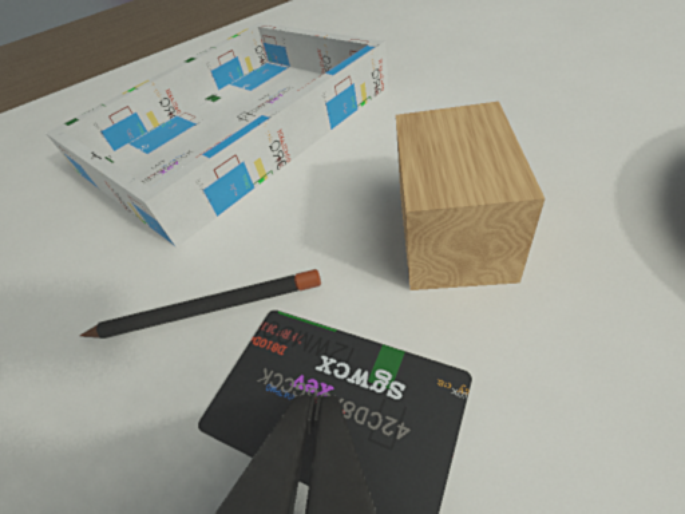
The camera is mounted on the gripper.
**Given 40 centimetres, is the tray near column 214, row 110 nearer the camera than that?**
yes

**What's nearer the camera in this picture, the card near column 373, row 394 or the pencil near column 205, row 304?**
the card

**I want to know how far the block near column 464, row 197 is from the camera. I need it in cm. Roughly is fine. Don't use digits.**
thirteen centimetres

**Compared with the point at column 278, row 97, is the point at column 200, row 466 farther from the camera?**
no

**Give me the direct distance from the tray near column 214, row 110 to the pencil near column 205, row 304. I need it in cm. Roughly is fine. Don't use digits.**
nineteen centimetres

**Judge whether the point at column 153, row 192 lies more than 40 centimetres away from the camera.**
no

**Please give distance of the block near column 464, row 197 from the card near column 373, row 394. I need it in cm. Roughly is fine. Don't use digits.**
eight centimetres

